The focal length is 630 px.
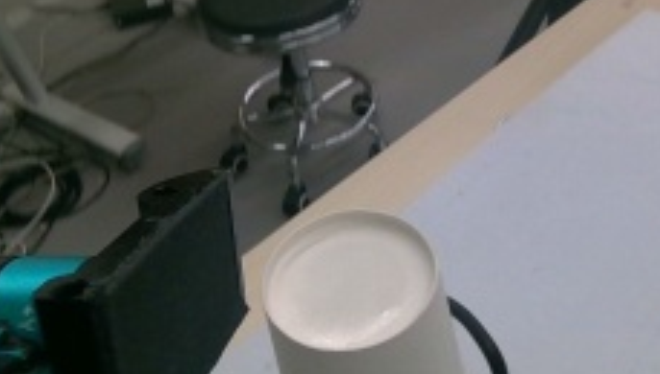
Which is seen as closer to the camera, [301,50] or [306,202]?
[301,50]

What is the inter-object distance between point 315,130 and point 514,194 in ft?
3.406

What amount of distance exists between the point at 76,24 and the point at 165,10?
0.306 metres

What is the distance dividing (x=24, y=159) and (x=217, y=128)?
47.4cm

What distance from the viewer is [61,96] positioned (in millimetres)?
1868

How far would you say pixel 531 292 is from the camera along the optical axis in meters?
0.407

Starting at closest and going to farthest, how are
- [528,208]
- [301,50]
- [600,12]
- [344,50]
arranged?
1. [528,208]
2. [600,12]
3. [301,50]
4. [344,50]

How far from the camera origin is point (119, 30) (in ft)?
6.869

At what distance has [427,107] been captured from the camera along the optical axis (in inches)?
61.48

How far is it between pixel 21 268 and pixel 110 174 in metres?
1.582

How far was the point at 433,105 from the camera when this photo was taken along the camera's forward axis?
61.85 inches

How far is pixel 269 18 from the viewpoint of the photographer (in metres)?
1.150

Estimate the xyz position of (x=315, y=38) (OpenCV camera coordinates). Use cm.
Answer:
(-2.1, -26.9, 115.8)

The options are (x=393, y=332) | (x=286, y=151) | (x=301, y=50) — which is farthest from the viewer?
(x=286, y=151)

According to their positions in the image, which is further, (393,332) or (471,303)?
(471,303)

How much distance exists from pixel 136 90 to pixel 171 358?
1854 millimetres

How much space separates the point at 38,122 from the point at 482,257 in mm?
1601

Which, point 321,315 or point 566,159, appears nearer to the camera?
point 321,315

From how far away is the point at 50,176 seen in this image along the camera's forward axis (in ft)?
5.313

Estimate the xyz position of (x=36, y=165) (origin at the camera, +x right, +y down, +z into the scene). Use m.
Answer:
(-0.705, -0.052, 1.657)

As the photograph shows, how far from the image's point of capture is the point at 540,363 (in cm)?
36.9

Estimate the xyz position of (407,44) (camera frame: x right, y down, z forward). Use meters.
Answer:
(0.227, -0.407, 1.779)

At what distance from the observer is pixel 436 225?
46.4 cm
